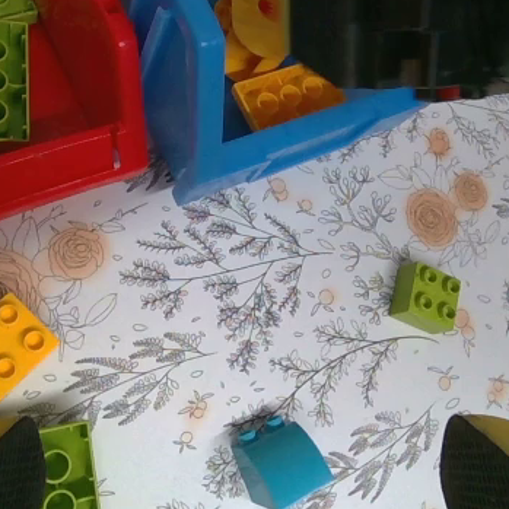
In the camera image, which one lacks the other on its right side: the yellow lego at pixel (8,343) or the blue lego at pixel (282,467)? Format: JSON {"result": "the blue lego"}
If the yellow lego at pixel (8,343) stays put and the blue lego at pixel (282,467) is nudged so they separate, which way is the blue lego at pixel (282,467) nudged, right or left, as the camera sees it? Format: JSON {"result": "right"}
